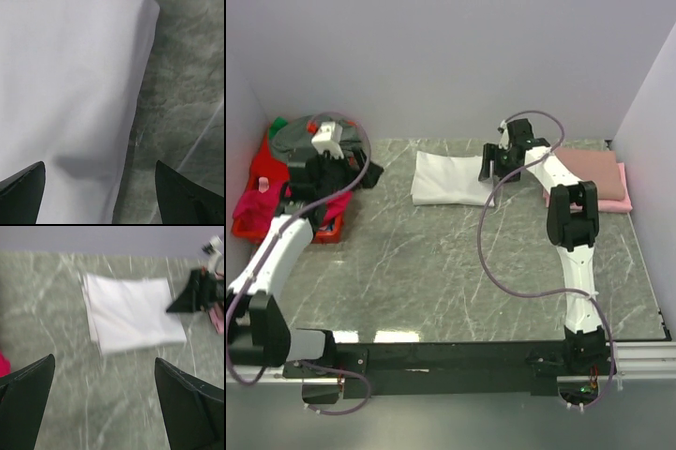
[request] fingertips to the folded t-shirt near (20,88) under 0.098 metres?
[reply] yes
